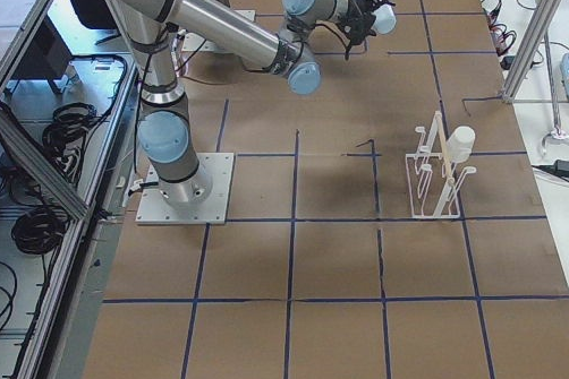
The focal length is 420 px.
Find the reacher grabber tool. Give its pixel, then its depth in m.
(558, 135), 1.412 m
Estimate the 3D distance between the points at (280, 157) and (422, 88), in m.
0.562
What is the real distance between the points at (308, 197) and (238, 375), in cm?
52.4
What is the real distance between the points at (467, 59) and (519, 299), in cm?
92.6
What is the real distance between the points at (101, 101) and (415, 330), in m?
2.253
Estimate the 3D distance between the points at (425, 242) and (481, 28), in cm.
99.8
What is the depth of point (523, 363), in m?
0.978
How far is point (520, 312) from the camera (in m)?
1.035
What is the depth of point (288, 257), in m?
1.122
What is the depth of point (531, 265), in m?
1.102
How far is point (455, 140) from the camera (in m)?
1.137
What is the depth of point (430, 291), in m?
1.071
